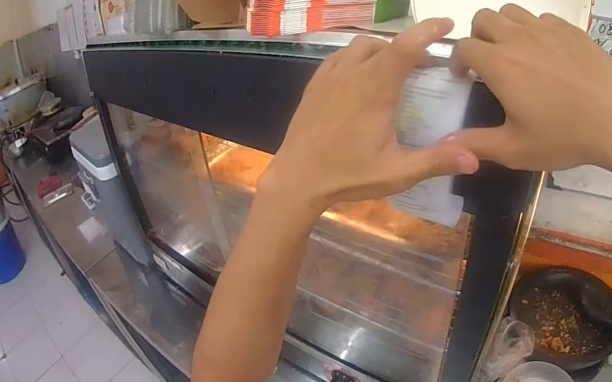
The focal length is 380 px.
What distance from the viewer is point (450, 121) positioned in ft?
0.812

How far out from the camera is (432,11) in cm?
37.9

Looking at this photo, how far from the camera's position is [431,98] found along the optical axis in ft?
0.831

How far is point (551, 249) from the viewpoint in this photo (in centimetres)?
78.4

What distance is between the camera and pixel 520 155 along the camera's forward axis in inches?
7.23

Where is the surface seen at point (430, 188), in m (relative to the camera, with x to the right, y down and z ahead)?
(0.091, -0.002, 0.267)

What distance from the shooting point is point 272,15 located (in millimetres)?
334

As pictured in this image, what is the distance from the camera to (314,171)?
238 millimetres

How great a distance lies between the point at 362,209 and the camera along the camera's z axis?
54.8 cm

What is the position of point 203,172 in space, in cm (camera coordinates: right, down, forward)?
(-15.8, -2.7, 56.8)

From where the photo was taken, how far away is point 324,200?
241 mm
